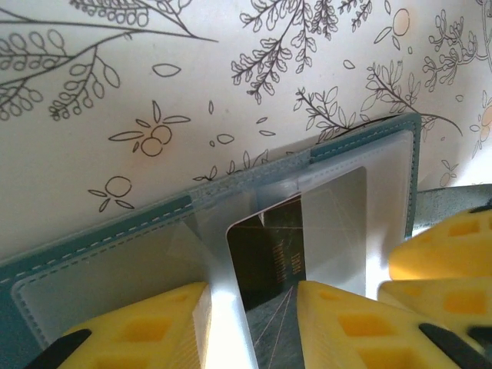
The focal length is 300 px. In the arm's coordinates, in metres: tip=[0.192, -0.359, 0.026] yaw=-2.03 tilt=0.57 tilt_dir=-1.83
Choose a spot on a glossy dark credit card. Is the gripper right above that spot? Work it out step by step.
Glossy dark credit card: pixel (269, 254)
Where the gripper would land: (244, 283)
Error right in the image ≈ 0.011 m
Error up in the image ≈ 0.008 m
Image right, in the arm's axes = (cos(yaw), sin(yaw)) = (cos(-2.03), sin(-2.03)) = (-0.443, -0.896)
Image up, in the arm's axes = (-sin(yaw), cos(yaw)) = (0.896, -0.443)
Move = error right · image right + error up · image up = 0.011 · (-0.443, -0.896) + 0.008 · (0.896, -0.443) = (0.002, -0.013) m
Goal = tip + move = (0.192, -0.359) + (0.002, -0.013) = (0.194, -0.372) m
Distance to move = √(0.002² + (-0.013)²) = 0.013 m
Lined up (within 0.02 m)? 0.013 < 0.02, so yes
